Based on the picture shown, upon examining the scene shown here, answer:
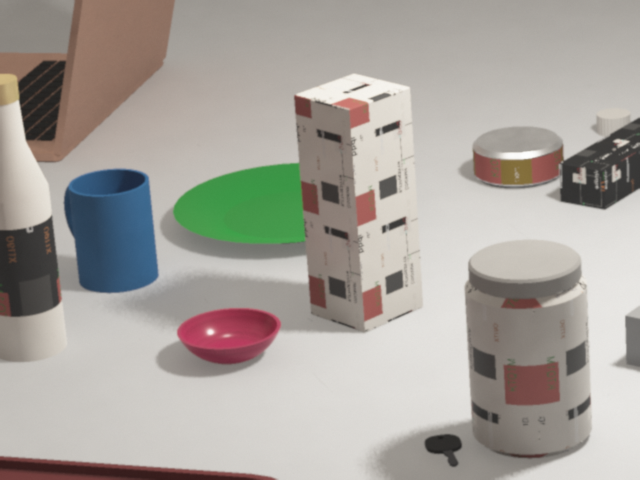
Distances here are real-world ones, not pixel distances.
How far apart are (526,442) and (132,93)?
100.4 cm

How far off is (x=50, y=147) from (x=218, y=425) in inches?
26.78

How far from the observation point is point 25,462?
6.054 feet

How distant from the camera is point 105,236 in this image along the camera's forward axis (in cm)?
215.0

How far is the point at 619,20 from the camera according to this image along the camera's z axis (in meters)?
2.827

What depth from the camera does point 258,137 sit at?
2533 millimetres

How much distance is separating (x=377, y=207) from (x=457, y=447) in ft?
0.879

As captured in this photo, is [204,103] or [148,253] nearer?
[148,253]

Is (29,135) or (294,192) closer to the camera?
(294,192)

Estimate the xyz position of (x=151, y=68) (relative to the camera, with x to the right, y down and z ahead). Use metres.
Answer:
(-0.184, -0.187, 2.744)

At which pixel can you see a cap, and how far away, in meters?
[611,120], 2.450 meters

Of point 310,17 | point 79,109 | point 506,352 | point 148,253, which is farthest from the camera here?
point 310,17

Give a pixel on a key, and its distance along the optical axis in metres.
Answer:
(444,446), 1.835 metres

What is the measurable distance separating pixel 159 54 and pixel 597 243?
2.402ft

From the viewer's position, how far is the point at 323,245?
205.4 cm

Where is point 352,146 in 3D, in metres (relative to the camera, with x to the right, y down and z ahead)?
(0.026, -0.074, 1.991)

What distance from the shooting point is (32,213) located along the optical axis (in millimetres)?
2003

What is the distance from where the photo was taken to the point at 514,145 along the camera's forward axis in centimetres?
234.8

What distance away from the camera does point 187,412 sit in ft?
6.330
